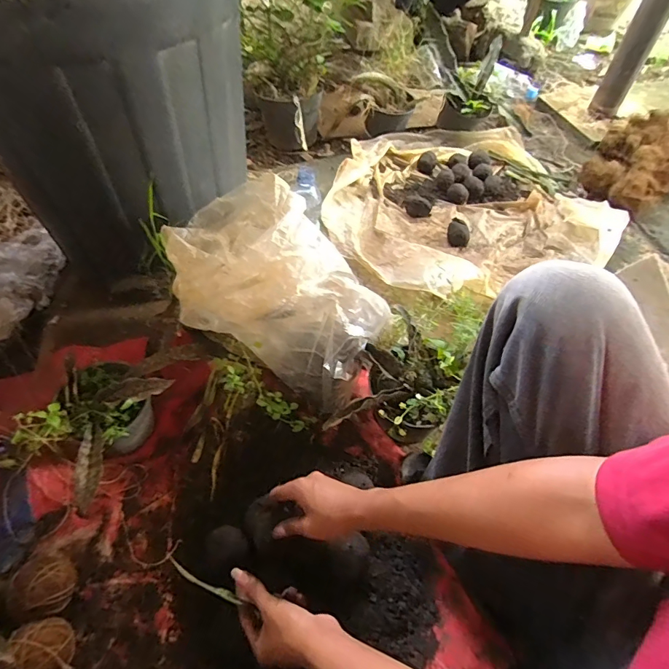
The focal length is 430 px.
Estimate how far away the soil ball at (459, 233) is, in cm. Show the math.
Edge pixels: (456, 217), (456, 248)
Physical size: about 7.3 cm
Size in the image = 248 - 217 = 31 px
Distance from the camera = focal length * physical size / size in the image = 430 * 7.3 / 31 = 101.3 cm
